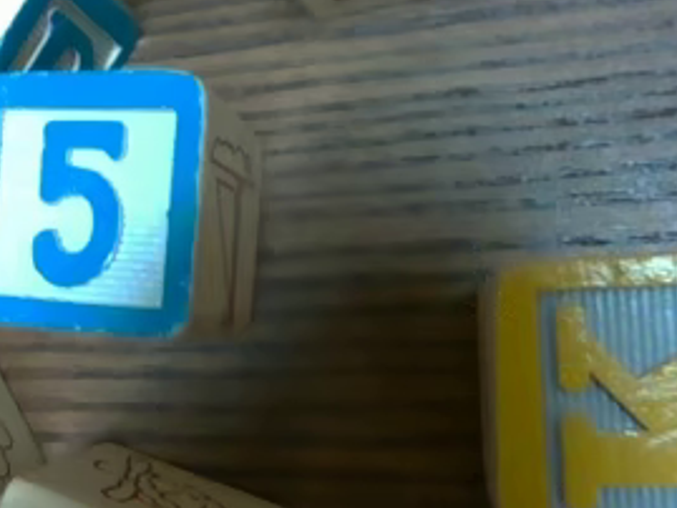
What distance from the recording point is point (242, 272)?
0.362 feet

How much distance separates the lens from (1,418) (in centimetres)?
11.4

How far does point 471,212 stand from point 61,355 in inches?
2.51

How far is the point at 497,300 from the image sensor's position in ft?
0.279

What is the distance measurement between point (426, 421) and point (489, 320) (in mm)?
31

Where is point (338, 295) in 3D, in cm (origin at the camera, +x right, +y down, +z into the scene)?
(0.0, 0.6, 11.7)

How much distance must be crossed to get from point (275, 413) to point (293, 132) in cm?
4.1

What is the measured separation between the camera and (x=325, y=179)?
11.9 centimetres

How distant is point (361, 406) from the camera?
115 millimetres

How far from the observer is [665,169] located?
0.114 m

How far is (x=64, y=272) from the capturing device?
89 millimetres

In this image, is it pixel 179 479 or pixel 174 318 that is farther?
pixel 179 479

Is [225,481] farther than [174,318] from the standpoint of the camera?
Yes

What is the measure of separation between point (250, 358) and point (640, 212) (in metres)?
0.055

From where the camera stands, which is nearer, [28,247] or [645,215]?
[28,247]

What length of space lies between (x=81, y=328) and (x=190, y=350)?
1.23 inches

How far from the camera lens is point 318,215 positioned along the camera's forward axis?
118mm

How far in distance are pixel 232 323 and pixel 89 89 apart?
0.036 metres

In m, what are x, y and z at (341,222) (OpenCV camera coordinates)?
(0.000, -0.004, 0.118)

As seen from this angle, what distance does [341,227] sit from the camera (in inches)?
4.64

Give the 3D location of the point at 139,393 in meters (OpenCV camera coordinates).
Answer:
(-0.030, 0.021, 0.119)
